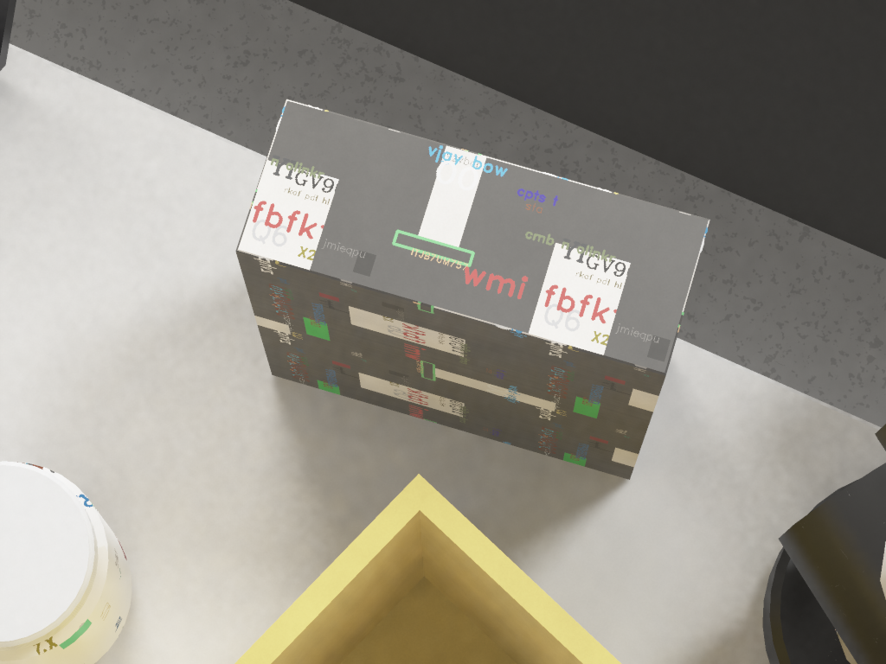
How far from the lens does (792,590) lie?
1.14m

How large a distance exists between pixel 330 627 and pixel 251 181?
0.829 feet

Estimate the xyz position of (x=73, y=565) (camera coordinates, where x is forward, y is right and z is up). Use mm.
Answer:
(1068, -148, -94)

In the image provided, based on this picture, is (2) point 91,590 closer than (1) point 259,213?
No

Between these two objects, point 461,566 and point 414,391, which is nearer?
point 461,566

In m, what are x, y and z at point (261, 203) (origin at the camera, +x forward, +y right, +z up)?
(1.000, -0.068, 0.048)

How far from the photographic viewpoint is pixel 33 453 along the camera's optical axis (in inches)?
46.85

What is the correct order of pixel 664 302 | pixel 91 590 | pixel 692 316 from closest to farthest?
pixel 664 302
pixel 91 590
pixel 692 316

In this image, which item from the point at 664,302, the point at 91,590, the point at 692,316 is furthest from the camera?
the point at 692,316

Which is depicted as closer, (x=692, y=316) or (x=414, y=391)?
(x=414, y=391)

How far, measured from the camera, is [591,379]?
1.02m

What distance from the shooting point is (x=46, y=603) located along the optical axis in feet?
3.49

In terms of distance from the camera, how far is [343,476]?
1187 mm

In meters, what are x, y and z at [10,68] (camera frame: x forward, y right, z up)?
(1.234, -0.200, 0.122)

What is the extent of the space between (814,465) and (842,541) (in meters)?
0.15

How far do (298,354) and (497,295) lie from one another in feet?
0.56

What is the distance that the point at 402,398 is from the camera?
3.810 feet

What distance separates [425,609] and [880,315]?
0.76 m

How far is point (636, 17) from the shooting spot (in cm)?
163.9

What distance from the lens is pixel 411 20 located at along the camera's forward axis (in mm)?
1827

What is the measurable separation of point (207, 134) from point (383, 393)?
0.16 meters

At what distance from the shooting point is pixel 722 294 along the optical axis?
1850 millimetres

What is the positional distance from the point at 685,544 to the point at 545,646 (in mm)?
156
